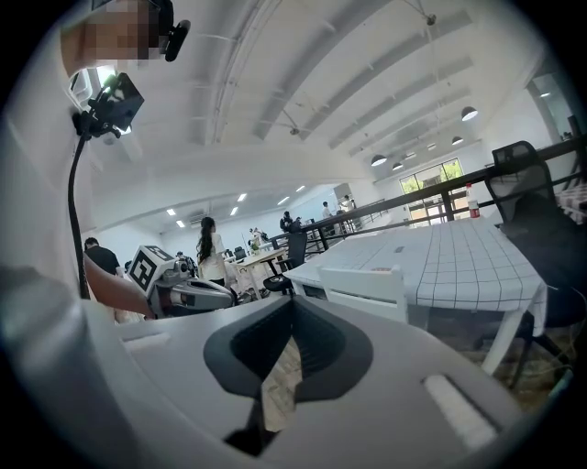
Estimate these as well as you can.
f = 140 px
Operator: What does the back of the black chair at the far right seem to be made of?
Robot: Mesh
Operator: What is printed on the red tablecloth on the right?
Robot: The tablecloth is white, with a dark grid.
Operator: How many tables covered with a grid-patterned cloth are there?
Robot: One
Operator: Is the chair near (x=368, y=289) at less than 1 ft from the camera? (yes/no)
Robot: no
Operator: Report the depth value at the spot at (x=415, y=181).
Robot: The distance from the camera to the spot at (x=415, y=181) is 13.8 ft.
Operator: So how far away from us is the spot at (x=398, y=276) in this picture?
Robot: In this image, the depth of the spot at (x=398, y=276) is roughly 1.1 ft.
